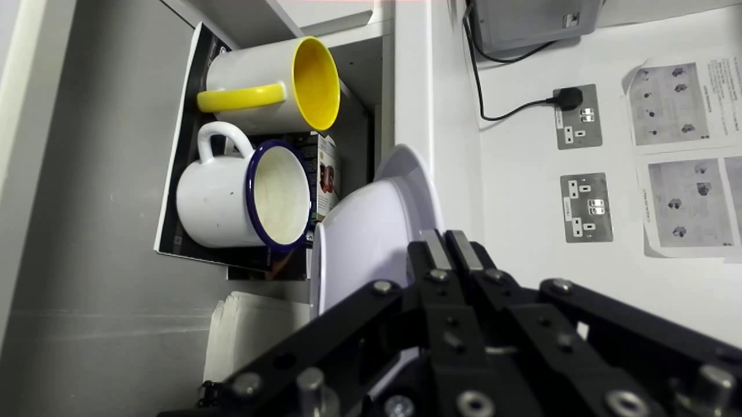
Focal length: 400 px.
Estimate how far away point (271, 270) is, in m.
0.44
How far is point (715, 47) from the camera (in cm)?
81.0
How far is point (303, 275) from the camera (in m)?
0.51
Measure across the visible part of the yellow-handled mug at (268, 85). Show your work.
Real size ~ 12.2 cm
Opposite edges: (207, 89), (338, 82)
Size in pixels = sqrt((338 - 207)**2 + (89 - 82)**2) = 131 px
